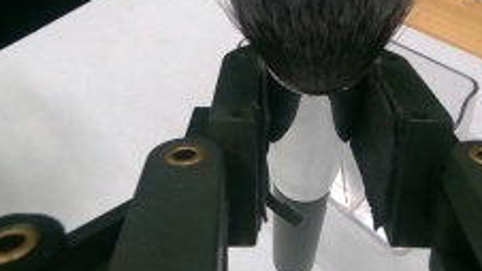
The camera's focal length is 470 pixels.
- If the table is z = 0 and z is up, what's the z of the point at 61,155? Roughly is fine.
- 0 cm.
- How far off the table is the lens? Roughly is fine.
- 28 cm.
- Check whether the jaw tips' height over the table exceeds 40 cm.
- Nope.
